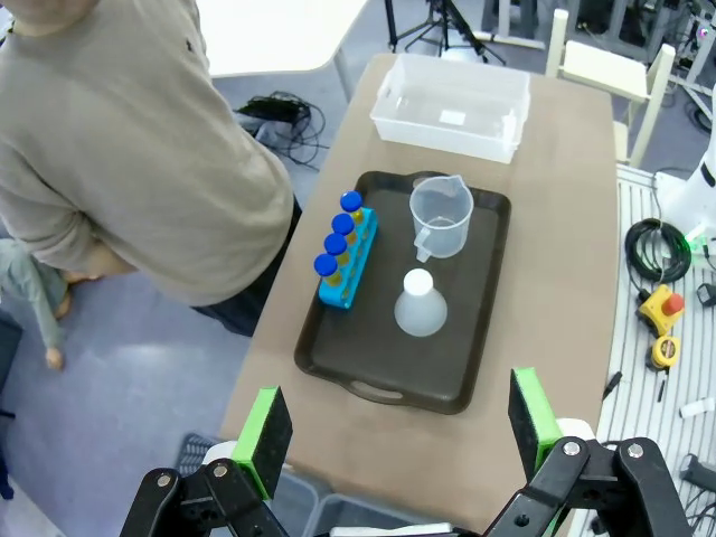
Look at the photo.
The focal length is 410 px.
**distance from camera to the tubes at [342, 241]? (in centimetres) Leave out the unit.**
60.4

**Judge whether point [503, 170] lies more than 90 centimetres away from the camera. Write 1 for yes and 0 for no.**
0

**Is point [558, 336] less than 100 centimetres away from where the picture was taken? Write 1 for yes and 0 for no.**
1

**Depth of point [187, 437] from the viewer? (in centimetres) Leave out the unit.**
51.9

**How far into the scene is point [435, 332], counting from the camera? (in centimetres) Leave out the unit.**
64.1

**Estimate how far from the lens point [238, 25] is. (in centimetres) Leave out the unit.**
113.4

